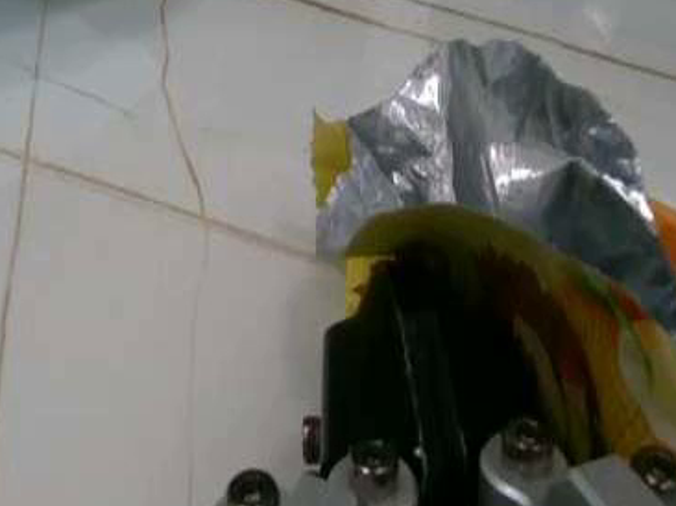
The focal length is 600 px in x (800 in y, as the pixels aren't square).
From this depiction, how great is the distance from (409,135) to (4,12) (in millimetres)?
164

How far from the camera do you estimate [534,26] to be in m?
0.267

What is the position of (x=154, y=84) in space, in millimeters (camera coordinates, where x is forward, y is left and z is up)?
(192, 58, 40)

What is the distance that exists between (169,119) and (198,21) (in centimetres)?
5.6

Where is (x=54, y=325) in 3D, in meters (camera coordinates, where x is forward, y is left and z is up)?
(0.125, 0.060, -0.012)

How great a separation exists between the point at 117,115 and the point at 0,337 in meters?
0.072

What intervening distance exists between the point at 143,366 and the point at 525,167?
8.0cm

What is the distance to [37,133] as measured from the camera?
0.550 feet

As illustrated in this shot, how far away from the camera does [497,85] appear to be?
117 millimetres

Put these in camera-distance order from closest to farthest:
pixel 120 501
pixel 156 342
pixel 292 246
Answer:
1. pixel 120 501
2. pixel 156 342
3. pixel 292 246

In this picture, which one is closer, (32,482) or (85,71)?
(32,482)

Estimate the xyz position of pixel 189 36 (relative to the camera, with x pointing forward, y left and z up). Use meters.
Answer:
(0.217, 0.053, 0.058)

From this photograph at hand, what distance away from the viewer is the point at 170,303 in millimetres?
133

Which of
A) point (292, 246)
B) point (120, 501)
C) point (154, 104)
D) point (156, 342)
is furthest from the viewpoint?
point (154, 104)

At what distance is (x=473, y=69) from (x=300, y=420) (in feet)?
0.205

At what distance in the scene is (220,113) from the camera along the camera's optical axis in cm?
18.7

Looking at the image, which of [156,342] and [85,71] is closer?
[156,342]

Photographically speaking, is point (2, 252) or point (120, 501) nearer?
point (120, 501)

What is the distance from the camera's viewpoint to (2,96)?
0.177 m

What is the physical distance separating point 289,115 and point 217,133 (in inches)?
0.96

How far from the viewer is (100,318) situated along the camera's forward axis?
12.8 centimetres

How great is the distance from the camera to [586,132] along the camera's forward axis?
4.31 inches

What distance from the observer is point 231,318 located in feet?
0.435
